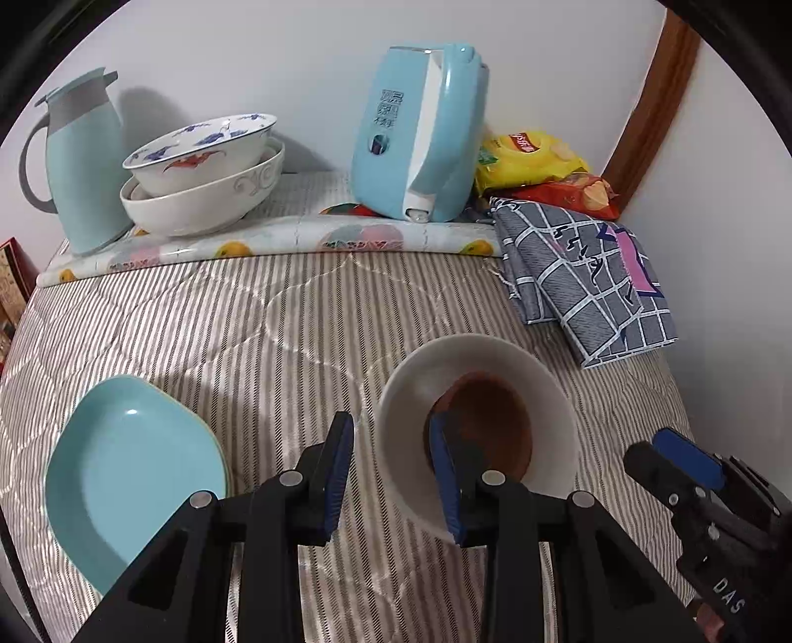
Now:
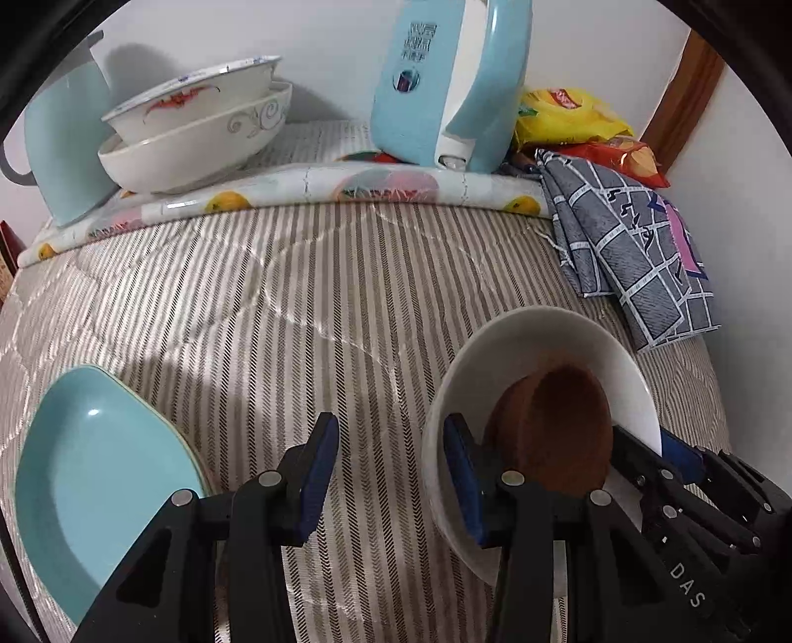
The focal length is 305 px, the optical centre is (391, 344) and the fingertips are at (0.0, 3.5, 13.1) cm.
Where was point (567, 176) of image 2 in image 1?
[514, 220]
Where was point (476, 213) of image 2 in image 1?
[437, 257]
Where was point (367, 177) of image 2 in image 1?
[344, 232]
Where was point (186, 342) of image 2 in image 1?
[204, 362]
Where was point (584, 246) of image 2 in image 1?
[529, 280]
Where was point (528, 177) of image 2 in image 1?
[484, 222]
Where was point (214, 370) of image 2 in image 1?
[227, 386]
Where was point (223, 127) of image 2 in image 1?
[230, 188]
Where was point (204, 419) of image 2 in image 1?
[219, 424]
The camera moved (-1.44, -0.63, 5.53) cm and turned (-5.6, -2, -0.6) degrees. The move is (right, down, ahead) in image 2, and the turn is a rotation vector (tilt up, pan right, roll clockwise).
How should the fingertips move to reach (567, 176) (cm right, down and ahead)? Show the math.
In image 1: (514, 220)
Lens distortion: too large to triangulate
Estimated depth ≈ 19.2 cm
Right of the camera ≈ 14.5 cm
Down from the camera ≈ -13.8 cm
Offset = (right, down, depth) − fingertips = (14.5, -13.8, 19.2) − (0.0, 3.5, 13.1) = (14.5, -17.3, 6.1) cm
Between the fingers? no
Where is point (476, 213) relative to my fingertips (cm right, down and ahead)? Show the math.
In image 1: (437, 257)
Lens distortion: too large to triangulate
Estimated depth ≈ 23.9 cm
Right of the camera ≈ 7.4 cm
Down from the camera ≈ -11.2 cm
Offset = (right, down, depth) − fingertips = (7.4, -11.2, 23.9) − (0.0, 3.5, 13.1) = (7.4, -14.7, 10.8) cm
Between the fingers? no
